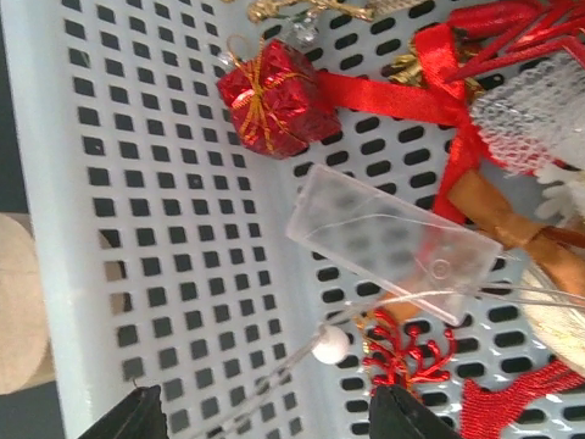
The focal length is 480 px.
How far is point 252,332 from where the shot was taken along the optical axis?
0.19 metres

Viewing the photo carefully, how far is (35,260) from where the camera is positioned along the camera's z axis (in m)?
0.22

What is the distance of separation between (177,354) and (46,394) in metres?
0.17

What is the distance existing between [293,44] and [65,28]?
0.326 ft

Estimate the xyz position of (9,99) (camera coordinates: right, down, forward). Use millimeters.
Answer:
(-186, -79, 302)

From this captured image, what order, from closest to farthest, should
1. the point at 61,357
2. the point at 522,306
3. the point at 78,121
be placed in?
the point at 61,357, the point at 78,121, the point at 522,306

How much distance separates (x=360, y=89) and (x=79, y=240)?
128 mm

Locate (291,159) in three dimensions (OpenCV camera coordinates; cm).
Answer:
(-0.1, -2.7, 22.1)

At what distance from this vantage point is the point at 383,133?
0.20 metres

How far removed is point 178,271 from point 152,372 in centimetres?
3.7

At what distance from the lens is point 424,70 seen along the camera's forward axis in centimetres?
18.9

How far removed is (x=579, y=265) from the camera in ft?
0.51

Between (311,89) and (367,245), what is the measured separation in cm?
6.5

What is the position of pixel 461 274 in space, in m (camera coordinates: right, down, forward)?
(0.061, 0.020, 0.178)

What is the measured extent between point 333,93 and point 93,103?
0.10m

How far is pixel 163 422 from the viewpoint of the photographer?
0.305 ft

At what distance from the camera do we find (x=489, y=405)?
0.593ft

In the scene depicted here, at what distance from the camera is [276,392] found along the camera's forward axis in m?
0.19

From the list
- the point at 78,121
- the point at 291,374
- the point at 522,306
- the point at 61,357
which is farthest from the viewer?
the point at 291,374

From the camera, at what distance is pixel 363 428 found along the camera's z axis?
203mm

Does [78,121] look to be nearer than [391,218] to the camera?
Yes

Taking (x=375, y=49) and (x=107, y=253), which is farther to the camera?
(x=375, y=49)

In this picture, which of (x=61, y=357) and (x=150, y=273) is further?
(x=150, y=273)
